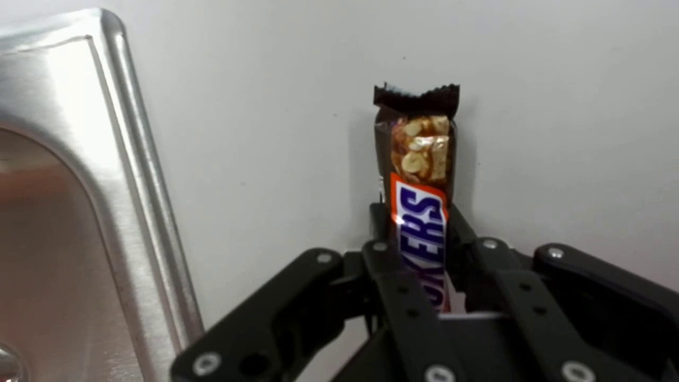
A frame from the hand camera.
How far away does point <567, 348> sit from the point where this was shot? Answer in a sentence.
=> Relative to the camera, point <567, 348> sits at a depth of 74 mm.
What's the depth of the brown packet at pixel <421, 151> in this frame? Answer in a sentence.
=> The depth of the brown packet at pixel <421, 151> is 138 mm.
Give me the depth of point <662, 59>. Answer in a sentence.
=> The distance from the camera to point <662, 59> is 160 mm.
From the camera, how far is point <122, 114>? Answer in a sentence.
=> In camera coordinates, point <122, 114> has a depth of 163 mm.
